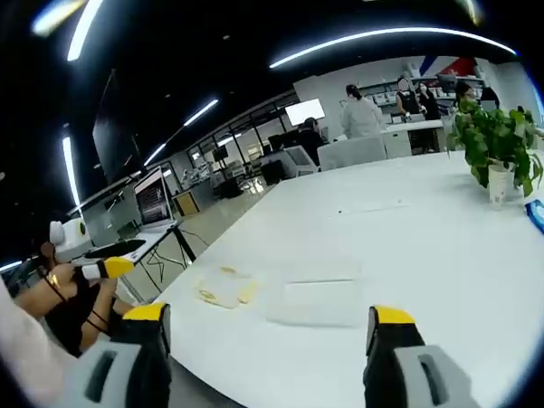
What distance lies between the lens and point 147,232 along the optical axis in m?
0.742

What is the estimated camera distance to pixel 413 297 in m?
0.226

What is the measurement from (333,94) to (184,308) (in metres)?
5.394

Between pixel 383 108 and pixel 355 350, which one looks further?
pixel 383 108

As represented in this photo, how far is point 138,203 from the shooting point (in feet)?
2.662

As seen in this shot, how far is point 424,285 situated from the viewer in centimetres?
23.1

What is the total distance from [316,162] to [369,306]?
7.521 feet

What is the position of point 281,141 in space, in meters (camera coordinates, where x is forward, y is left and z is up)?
(5.068, -0.254, 1.728)

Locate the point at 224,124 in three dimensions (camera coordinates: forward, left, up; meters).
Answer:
(5.355, 1.418, 2.457)

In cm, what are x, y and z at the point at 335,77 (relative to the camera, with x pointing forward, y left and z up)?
(406.0, -169.2, 340.3)

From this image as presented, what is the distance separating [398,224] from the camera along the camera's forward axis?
0.418 meters

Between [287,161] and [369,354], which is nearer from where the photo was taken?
[369,354]

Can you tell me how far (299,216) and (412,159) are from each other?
75.2 centimetres

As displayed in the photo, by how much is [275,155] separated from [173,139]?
3216mm

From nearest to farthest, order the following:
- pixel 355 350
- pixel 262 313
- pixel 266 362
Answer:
pixel 355 350, pixel 266 362, pixel 262 313

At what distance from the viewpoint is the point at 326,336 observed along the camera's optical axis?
0.239 meters

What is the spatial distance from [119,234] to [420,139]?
7.768 meters

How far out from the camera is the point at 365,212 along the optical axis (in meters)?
0.547

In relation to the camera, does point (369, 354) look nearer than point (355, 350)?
Yes

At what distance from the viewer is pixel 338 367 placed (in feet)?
0.587

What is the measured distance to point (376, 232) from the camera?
0.433m

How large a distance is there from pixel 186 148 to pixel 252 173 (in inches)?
94.36

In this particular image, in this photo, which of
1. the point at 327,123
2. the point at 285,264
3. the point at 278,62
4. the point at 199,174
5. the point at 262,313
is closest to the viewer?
the point at 262,313
